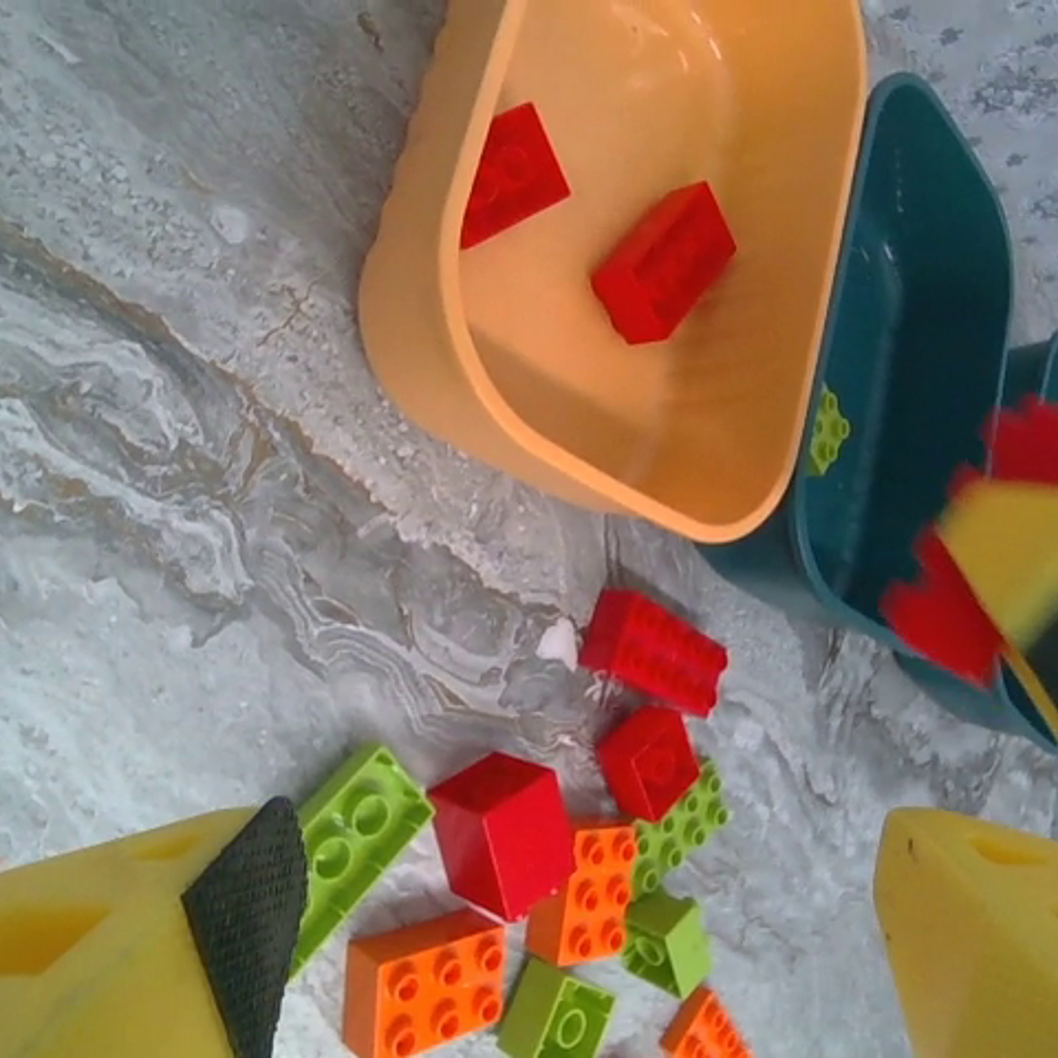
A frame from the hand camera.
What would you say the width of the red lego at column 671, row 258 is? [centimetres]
~3.7 centimeters
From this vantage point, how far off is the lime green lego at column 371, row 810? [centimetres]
~26.2 centimeters
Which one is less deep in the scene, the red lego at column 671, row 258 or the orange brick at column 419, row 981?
the orange brick
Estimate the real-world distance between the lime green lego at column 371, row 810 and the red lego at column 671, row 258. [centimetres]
~22.2 centimeters
